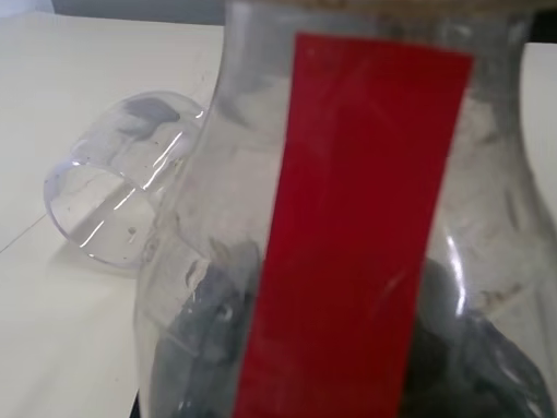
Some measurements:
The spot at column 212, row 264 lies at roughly 12.5 cm from the camera.
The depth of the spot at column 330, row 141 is 11.6 cm.
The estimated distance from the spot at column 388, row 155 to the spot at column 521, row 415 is 6.8 cm.
